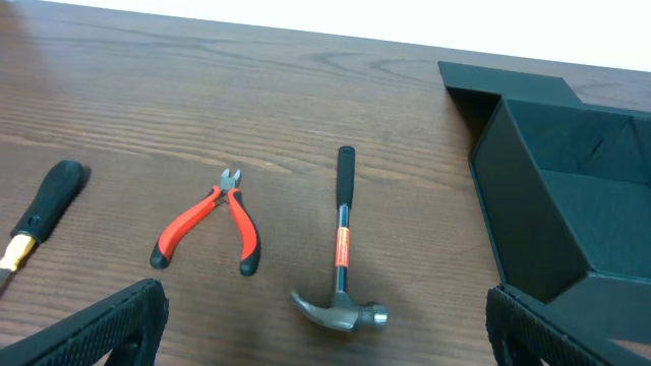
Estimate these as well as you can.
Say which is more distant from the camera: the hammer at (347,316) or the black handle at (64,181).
The black handle

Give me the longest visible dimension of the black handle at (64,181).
7.0 centimetres

